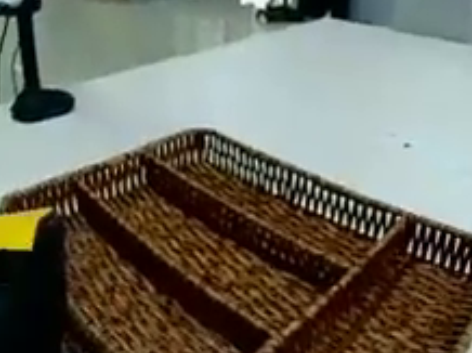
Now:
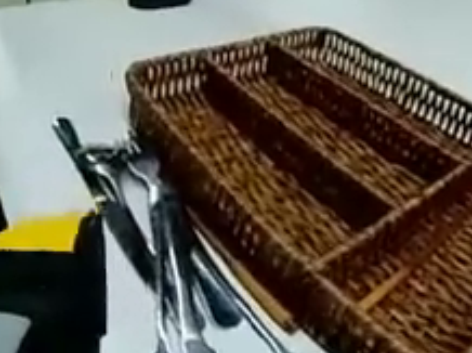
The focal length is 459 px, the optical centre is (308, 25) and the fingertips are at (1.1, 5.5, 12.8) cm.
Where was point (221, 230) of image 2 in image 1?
out of view
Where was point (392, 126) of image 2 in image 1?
[274, 236]
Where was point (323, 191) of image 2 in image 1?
[207, 315]
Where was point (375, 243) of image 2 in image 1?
out of view
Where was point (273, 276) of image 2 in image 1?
out of view
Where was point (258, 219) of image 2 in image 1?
out of view
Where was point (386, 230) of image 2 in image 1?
out of view
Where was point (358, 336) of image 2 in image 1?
out of view
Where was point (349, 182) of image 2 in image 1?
[228, 310]
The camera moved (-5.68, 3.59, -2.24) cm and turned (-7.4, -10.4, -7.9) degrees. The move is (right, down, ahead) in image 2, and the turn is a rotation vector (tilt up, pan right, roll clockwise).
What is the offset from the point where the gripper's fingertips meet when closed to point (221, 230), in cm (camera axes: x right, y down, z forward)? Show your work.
Same point in image 1: out of view, so can't triangulate
Estimated depth ≈ 28.7 cm
Right of the camera ≈ -5.9 cm
Down from the camera ≈ 14.1 cm
From the fingertips = (right, down, depth) − fingertips = (-5.9, 14.1, 28.7) − (1.1, 5.5, 12.8) = (-7.0, 8.6, 15.9) cm
Would the fingertips close on that exact spot? no
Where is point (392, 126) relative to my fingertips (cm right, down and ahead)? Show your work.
Same point in image 1: (274, 236)
Lens distortion: too large to triangulate
Estimated depth ≈ 38.5 cm
Right of the camera ≈ 7.3 cm
Down from the camera ≈ 8.8 cm
From the fingertips = (right, down, depth) − fingertips = (7.3, 8.8, 38.5) − (1.1, 5.5, 12.8) = (6.2, 3.3, 25.7) cm
Would the fingertips close on that exact spot? no
